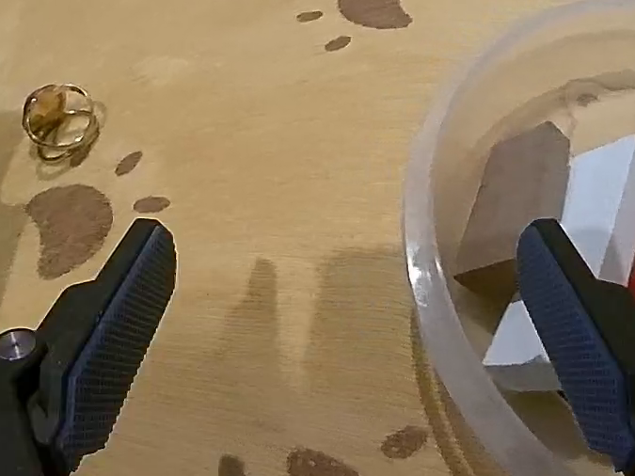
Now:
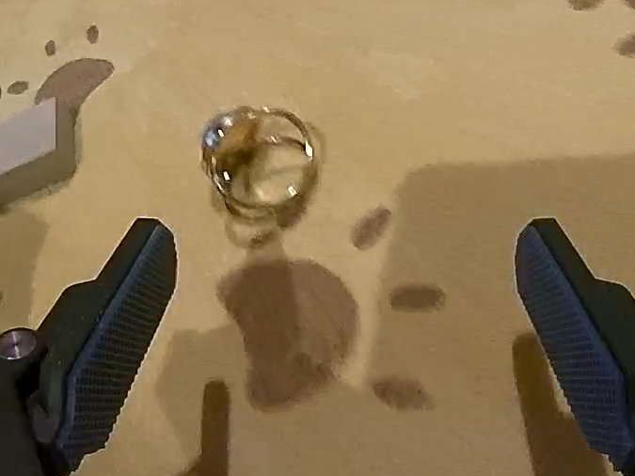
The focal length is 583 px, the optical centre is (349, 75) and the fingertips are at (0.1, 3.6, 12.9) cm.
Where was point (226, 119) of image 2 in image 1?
[39, 92]
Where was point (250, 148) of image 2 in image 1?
[59, 117]
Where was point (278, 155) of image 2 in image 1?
[75, 122]
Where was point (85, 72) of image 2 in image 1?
out of view
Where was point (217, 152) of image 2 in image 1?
[31, 114]
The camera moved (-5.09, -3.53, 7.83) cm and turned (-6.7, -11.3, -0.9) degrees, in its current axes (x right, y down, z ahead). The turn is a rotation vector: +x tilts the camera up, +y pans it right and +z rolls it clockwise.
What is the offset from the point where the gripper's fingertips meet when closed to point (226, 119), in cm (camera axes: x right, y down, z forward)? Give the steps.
Same point in image 1: (39, 92)
Lens distortion: noticeable, but triangulation still works here
With the camera's turn undone = (39, 92) rotated by (6.7, 11.3, 0.9) degrees = (174, 21)
Parallax in y = 21 − 119 = -98 px
Pixels from centre = 21 − 75 = -54 px
Depth = (focal length × move down − pixels from centre × move ahead) / parallax = (583 × (-3.53) − (-54) × 7.83) / (-98) = (-2057.99 − (-422.82)) / (-98) = -1635.17 / (-98) = 16.7 cm
Right of the camera = (x − centre x) × depth / focal length = (226 − 349) × 16.7 / 583 = -3.5 cm
Down from the camera = (y − centre y) × depth / focal length = (119 − 75) × 16.7 / 583 = 1.3 cm
From the fingertips = (right, down, depth) − fingertips = (-3.5, 1.3, 16.7) − (0.1, 3.6, 12.9) = (-3.6, -2.3, 3.8) cm
Would closing now pinch that exact spot? no
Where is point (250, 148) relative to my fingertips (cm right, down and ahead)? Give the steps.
Same point in image 1: (59, 117)
Lens distortion: noticeable, but triangulation still works here
With the camera's turn undone = (59, 117) rotated by (6.7, 11.3, 0.9) degrees = (191, 45)
Parallax in y = 45 − 148 = -103 px
Pixels from centre = 45 − 75 = -30 px
Depth = (focal length × move down − pixels from centre × move ahead) / parallax = (583 × (-3.53) − (-30) × 7.83) / (-103) = (-2057.99 − (-234.9)) / (-103) = -1823.09 / (-103) = 17.7 cm
Right of the camera = (x − centre x) × depth / focal length = (250 − 349) × 17.7 / 583 = -3.0 cm
Down from the camera = (y − centre y) × depth / focal length = (148 − 75) × 17.7 / 583 = 2.2 cm
From the fingertips = (right, down, depth) − fingertips = (-3.0, 2.2, 17.7) − (0.1, 3.6, 12.9) = (-3.1, -1.4, 4.8) cm
Would closing now pinch that exact spot? no
